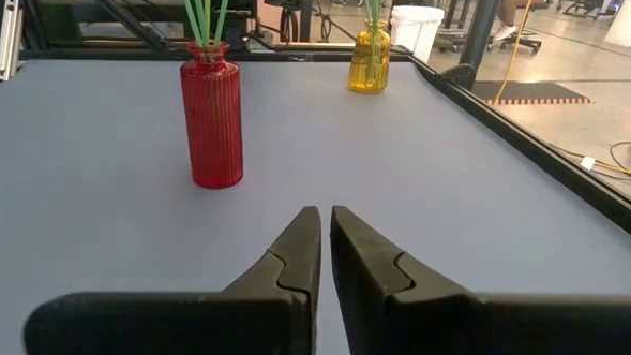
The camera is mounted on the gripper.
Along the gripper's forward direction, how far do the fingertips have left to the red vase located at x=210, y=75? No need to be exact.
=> 0.20 meters
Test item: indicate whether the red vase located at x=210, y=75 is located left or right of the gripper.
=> left
